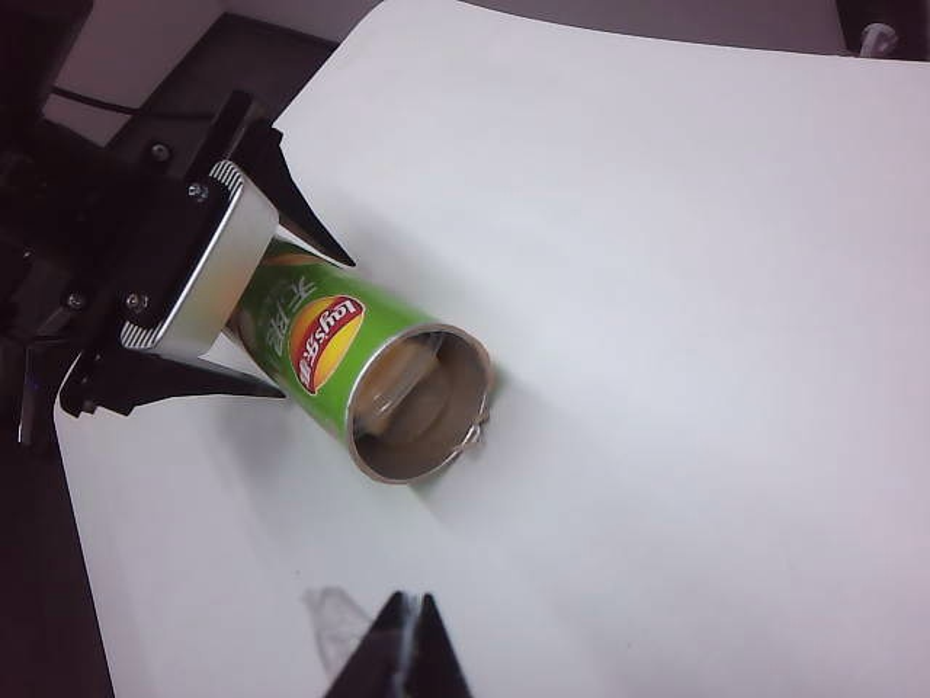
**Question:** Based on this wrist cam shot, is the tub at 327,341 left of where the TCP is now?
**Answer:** Yes

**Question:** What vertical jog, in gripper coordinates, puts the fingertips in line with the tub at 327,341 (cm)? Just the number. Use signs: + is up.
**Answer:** -5.1

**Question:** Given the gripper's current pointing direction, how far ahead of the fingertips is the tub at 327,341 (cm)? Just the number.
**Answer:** 15.8

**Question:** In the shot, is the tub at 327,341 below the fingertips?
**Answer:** No

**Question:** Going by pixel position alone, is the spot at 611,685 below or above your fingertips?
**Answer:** Below

